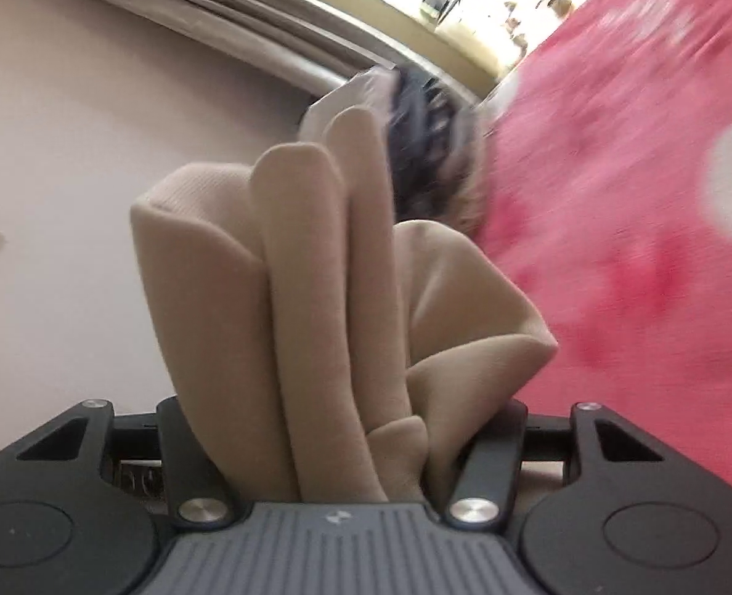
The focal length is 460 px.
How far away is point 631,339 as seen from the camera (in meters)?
0.277

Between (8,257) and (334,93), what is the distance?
1.041m

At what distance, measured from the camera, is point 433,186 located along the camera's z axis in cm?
54.7

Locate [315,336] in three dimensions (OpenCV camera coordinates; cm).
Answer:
(-0.7, 0.5, 6.4)

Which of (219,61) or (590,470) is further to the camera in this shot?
(219,61)

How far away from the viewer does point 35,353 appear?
3.256ft

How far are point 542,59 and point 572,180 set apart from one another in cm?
27.9

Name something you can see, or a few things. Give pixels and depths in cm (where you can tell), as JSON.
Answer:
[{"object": "window sill", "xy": [330, 32]}, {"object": "blanket", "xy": [638, 259], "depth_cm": 30.1}]

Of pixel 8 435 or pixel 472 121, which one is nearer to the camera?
pixel 472 121

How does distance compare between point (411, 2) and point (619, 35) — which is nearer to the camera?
point (619, 35)

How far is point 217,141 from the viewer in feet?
4.891

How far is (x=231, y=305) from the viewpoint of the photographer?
0.205ft

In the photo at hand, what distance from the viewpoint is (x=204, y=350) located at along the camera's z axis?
63 mm

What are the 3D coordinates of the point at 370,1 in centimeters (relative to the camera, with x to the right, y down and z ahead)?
(3.5, -122.0, 162.9)

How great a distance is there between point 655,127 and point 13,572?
45.3 centimetres

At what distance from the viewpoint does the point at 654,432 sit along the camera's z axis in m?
0.226

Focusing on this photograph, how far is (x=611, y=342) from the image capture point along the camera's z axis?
0.964 feet
